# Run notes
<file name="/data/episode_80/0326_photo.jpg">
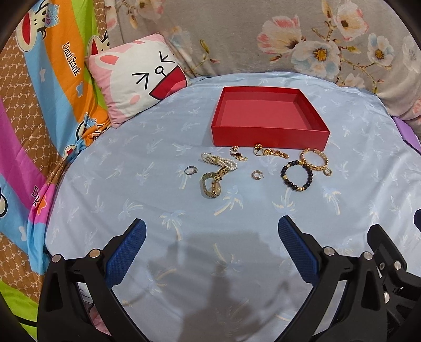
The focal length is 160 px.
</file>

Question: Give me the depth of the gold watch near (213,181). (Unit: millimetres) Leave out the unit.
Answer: 250

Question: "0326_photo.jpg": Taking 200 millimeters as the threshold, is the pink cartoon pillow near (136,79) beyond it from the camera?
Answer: yes

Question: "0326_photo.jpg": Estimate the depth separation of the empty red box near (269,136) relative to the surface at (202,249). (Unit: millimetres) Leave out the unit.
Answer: 92

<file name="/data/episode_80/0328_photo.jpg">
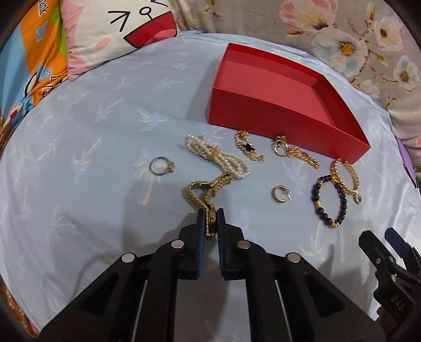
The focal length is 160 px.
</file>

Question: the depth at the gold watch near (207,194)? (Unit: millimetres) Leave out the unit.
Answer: 138

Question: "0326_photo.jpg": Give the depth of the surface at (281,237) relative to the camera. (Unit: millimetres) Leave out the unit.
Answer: 102

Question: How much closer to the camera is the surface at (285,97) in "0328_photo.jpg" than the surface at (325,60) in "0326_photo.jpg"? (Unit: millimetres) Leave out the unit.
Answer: 163

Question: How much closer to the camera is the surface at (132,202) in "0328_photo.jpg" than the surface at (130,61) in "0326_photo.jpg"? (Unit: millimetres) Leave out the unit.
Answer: 307

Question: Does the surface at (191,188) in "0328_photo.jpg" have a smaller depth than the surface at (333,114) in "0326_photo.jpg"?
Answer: yes

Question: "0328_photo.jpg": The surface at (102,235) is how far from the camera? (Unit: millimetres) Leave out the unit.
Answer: 109

